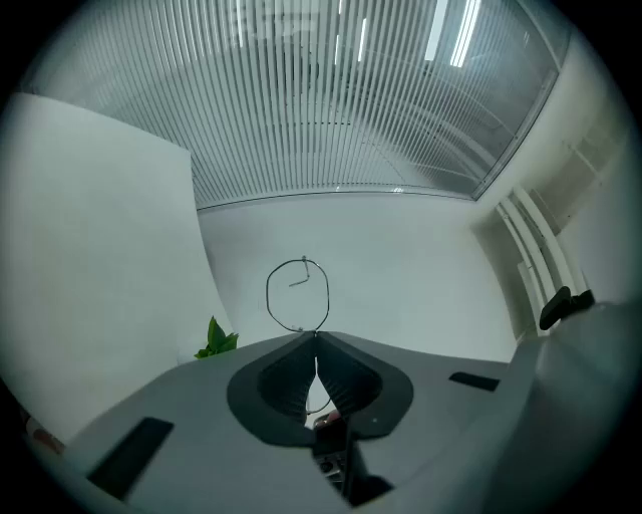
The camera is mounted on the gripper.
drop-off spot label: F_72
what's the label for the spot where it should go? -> F_72
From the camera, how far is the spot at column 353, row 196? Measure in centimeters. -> About 64.4 centimeters.
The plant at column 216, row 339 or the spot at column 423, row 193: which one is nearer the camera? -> The plant at column 216, row 339.
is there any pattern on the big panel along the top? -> yes, it's covered in thin, light-coloured stripes running side by side.
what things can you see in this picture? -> gripper jaws, a thin wire loop, green leaves, white surfaces, a striped panel
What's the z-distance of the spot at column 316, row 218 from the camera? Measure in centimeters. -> About 62.7 centimeters.
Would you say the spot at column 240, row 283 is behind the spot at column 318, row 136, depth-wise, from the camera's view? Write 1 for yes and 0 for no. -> 1
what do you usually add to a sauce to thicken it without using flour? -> cornstarch mixed with cold water
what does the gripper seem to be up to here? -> it's hard to say for sure, but it seems to be holding or reaching for a thin, dark wire loop.
